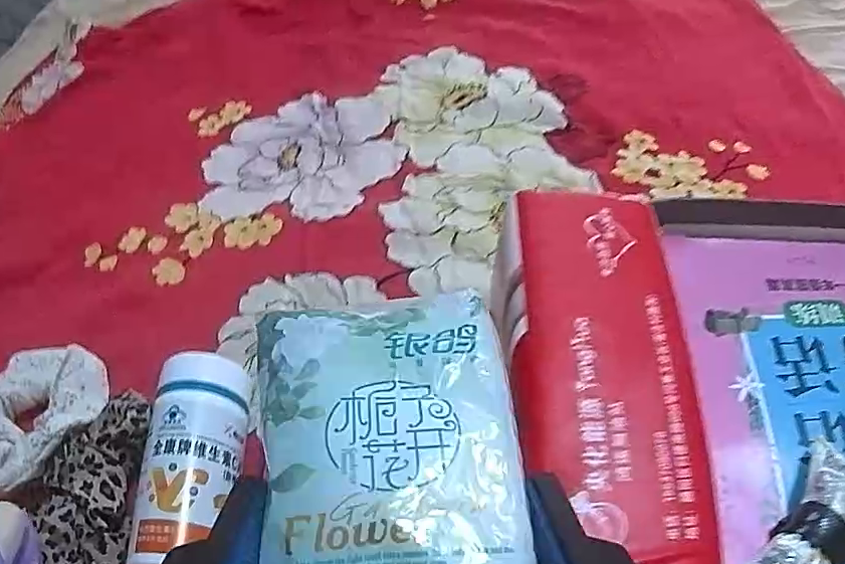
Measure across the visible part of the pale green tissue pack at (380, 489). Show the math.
True size ~ 4.7 cm
Edges: (268, 502), (525, 474)
Size in the image = sqrt((525 - 268)**2 + (502 - 474)**2) = 259 px
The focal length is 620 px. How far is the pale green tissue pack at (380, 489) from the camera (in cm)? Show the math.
Distance from the camera = focal length * true size / size in the image = 620 * 4.7 / 259 = 11.3 cm
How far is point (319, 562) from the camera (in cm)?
10.1
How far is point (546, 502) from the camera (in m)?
0.105
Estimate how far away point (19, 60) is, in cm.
69.6
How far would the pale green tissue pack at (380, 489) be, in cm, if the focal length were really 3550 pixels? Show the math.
Distance from the camera = focal length * true size / size in the image = 3550 * 4.7 / 259 = 64.4 cm
